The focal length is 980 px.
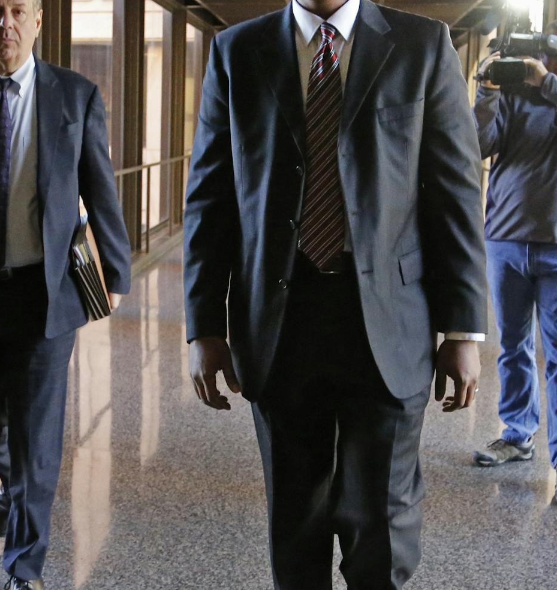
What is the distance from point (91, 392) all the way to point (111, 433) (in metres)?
0.64

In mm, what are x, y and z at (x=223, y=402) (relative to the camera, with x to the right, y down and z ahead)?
(-108, 212, 1942)

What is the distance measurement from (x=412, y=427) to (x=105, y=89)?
23.1ft

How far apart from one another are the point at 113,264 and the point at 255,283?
842mm

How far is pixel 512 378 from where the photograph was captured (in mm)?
3787

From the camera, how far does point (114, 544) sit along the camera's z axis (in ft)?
9.63

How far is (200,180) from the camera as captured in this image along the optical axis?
6.24 ft

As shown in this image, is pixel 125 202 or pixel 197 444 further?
pixel 125 202

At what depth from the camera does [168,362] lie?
17.3ft

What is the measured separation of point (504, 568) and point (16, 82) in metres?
1.90

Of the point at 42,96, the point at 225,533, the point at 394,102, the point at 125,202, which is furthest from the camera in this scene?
the point at 125,202

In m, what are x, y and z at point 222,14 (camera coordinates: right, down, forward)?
(-0.70, -3.49, 12.16)

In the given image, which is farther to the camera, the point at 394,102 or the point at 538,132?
the point at 538,132

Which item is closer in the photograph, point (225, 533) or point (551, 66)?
point (225, 533)

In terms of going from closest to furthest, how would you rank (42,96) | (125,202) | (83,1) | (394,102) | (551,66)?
(394,102), (42,96), (551,66), (83,1), (125,202)

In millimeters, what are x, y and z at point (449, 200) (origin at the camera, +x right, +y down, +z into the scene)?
(319, -176, 1860)

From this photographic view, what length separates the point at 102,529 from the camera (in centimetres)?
305

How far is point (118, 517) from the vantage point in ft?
10.3

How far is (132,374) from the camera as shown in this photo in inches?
197

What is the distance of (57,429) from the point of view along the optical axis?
2506 mm

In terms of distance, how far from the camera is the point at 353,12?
185cm

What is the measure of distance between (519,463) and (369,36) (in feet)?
7.86

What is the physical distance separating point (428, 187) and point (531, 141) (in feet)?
6.04
